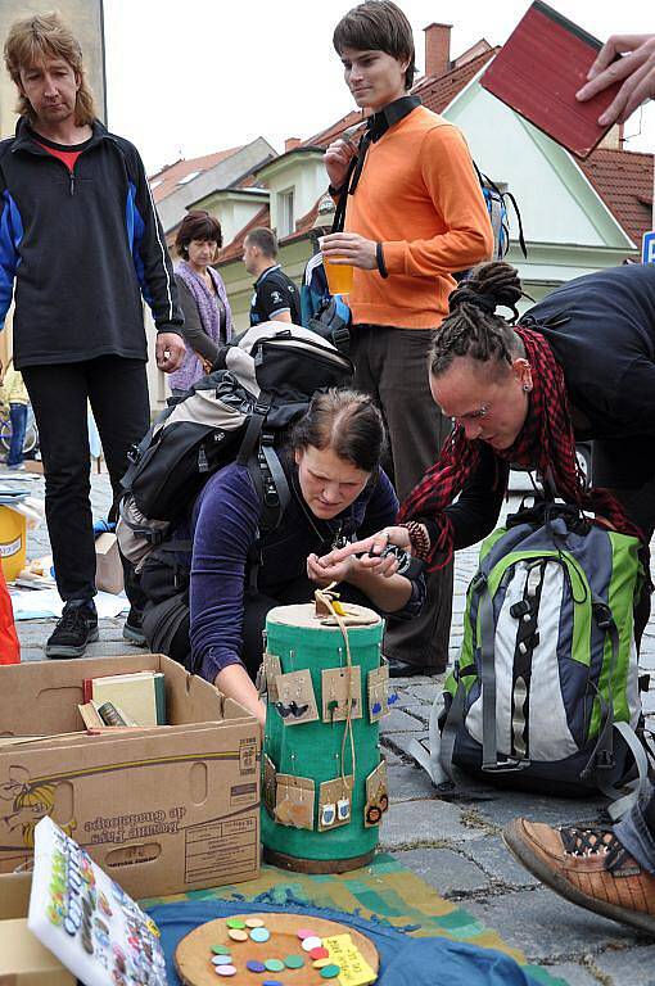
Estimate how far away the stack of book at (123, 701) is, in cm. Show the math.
Edge pixels: (79, 707), (166, 702)
Actual size ~ 21.0 cm
Size in the image = sqrt((166 - 79)**2 + (707 - 702)**2) = 87 px
Focal length ~ 1090 px
Distance = focal length * actual size / size in the image = 1090 * 21.0 / 87 = 263.1 cm
